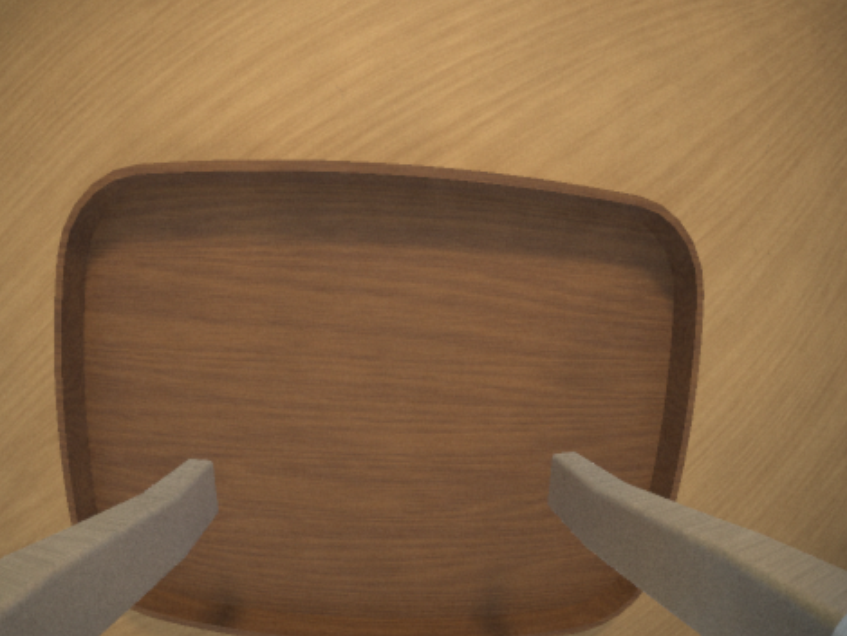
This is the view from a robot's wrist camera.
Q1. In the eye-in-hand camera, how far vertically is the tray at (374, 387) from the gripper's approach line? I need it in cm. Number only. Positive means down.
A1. -2.4

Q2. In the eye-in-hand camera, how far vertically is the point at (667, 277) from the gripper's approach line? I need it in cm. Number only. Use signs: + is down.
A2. -7.2

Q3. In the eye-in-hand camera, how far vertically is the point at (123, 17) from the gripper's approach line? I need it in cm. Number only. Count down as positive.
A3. -21.4

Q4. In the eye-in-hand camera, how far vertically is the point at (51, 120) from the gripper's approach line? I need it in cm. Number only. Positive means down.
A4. -15.7

